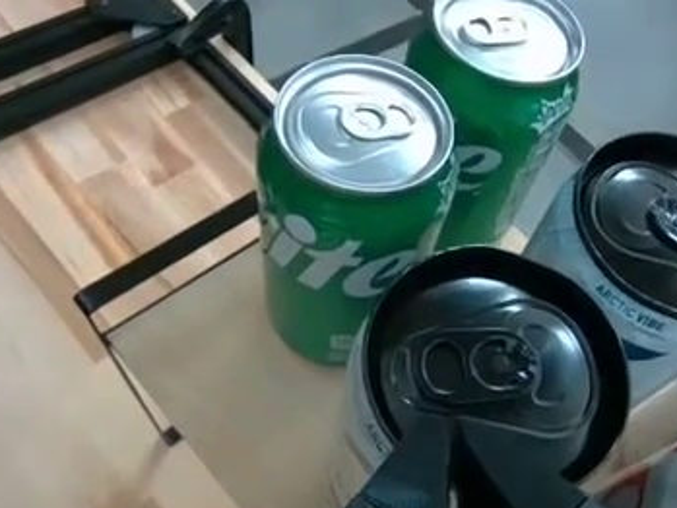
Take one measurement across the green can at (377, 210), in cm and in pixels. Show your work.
True size ≈ 5.9 cm
Edges: (260, 210), (447, 210)
Apparent size = 447 − 260 = 187 px
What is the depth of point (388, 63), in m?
0.20
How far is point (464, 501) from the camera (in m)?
0.09
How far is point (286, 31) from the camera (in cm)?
173.8
